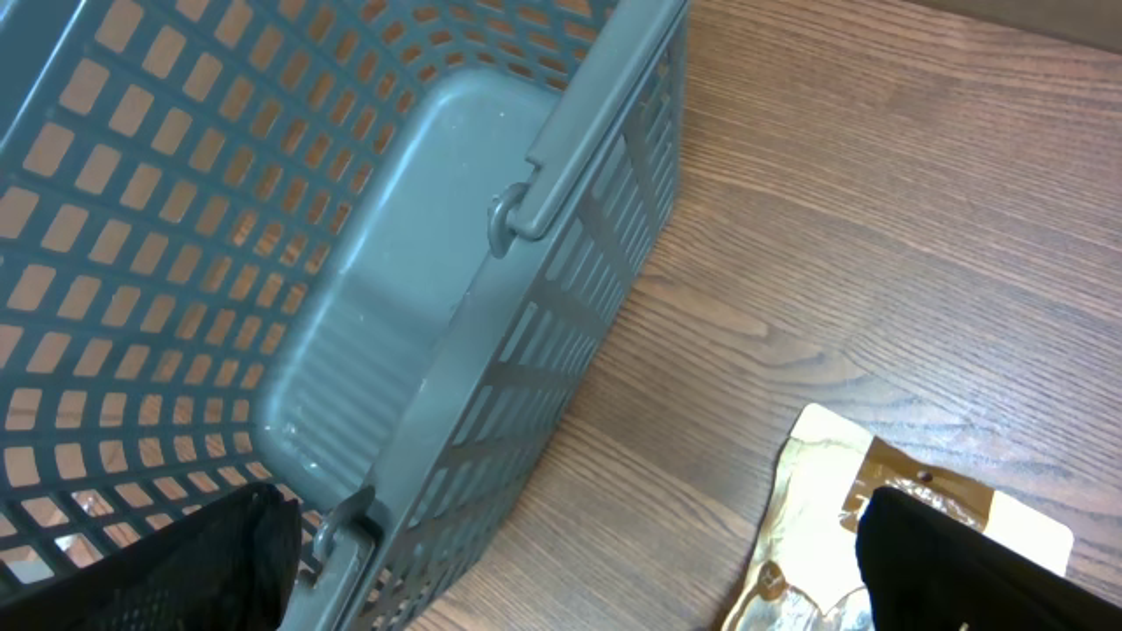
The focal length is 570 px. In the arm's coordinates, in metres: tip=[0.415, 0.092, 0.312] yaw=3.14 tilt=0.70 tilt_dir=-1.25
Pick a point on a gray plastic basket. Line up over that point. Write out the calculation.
Gray plastic basket: at (337, 195)
Going straight down, the gripper lands at: (679, 454)
Error right in the picture ≈ -0.249 m
Error up in the picture ≈ 0.193 m
Picture right, in the arm's axes = (cos(yaw), sin(yaw)) = (cos(3.14), sin(3.14)) = (-1.000, 0.002)
Picture up, in the arm's axes = (-sin(yaw), cos(yaw)) = (-0.002, -1.000)
Move = error right · picture right + error up · picture up = -0.249 · (-1.000, 0.002) + 0.193 · (-0.002, -1.000) = (0.249, -0.193) m
Goal = tip + move = (0.415, 0.092) + (0.249, -0.193) = (0.664, -0.101) m
Distance to move = √(0.249² + (-0.193)²) = 0.315 m
Already lined up (within 0.02 m)? 0.315 ≥ 0.02, so no
